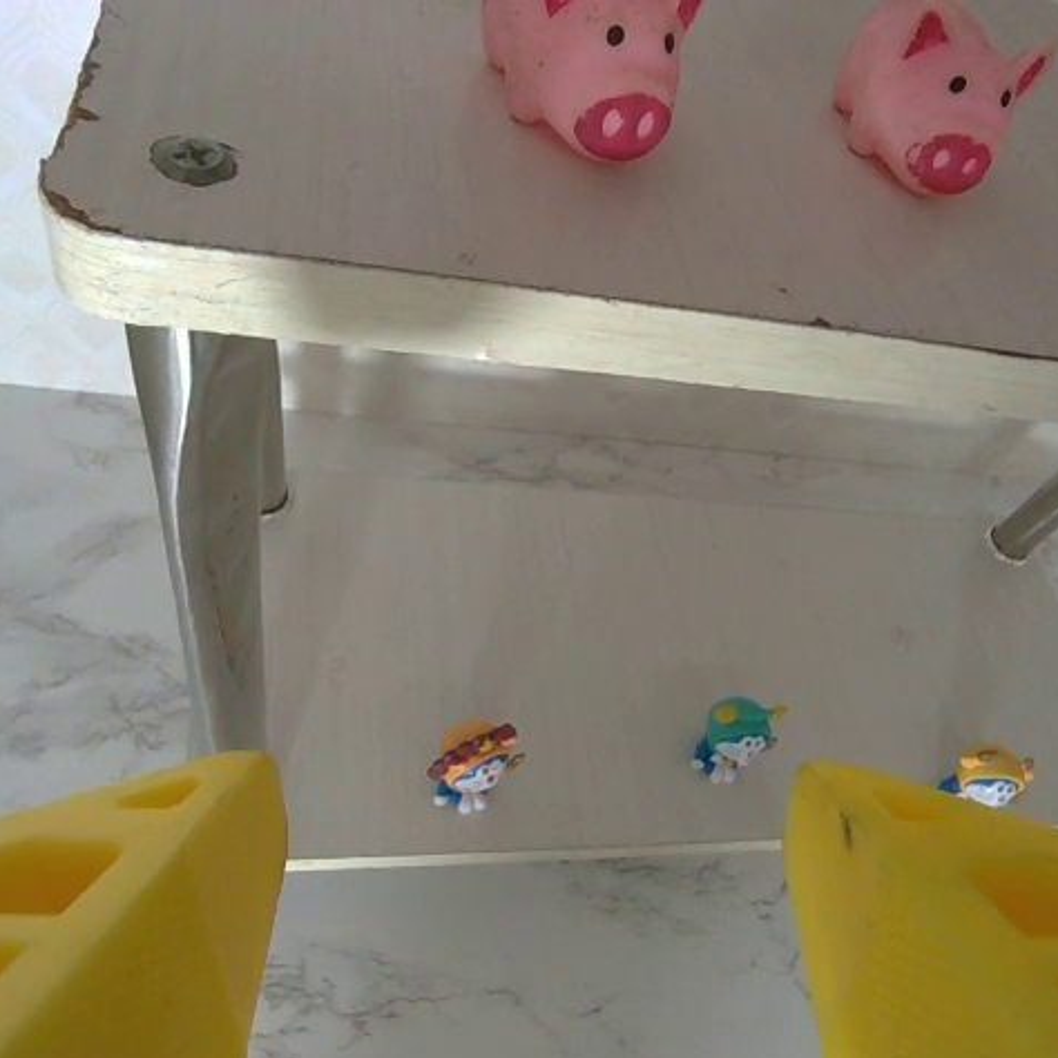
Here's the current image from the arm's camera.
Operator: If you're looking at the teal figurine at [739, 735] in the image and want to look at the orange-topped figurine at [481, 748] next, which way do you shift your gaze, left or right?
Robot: Left.
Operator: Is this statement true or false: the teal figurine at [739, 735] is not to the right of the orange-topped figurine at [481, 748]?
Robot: False.
